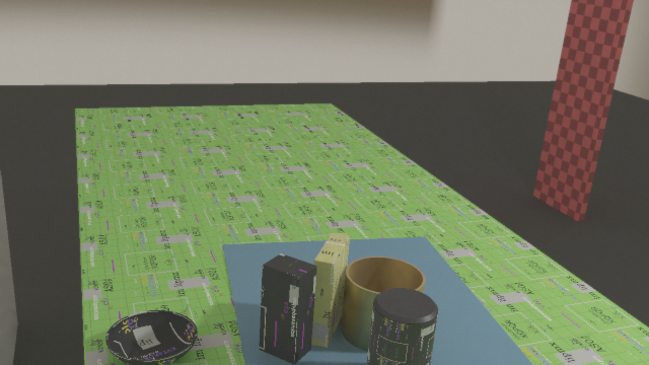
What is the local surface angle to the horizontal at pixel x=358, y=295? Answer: 90 deg
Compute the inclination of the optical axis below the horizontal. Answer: 21 deg
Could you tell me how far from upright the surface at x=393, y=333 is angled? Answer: 0 deg
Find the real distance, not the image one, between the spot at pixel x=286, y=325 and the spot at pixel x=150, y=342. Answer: 179 millimetres
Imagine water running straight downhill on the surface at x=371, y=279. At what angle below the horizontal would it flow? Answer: 90 deg
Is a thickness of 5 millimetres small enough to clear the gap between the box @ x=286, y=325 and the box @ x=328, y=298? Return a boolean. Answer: true
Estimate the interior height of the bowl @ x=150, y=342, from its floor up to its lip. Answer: 27 millimetres
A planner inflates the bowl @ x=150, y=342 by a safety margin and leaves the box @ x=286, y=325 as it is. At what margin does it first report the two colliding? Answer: 76 millimetres
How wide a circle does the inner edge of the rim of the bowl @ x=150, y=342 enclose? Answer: 103 millimetres
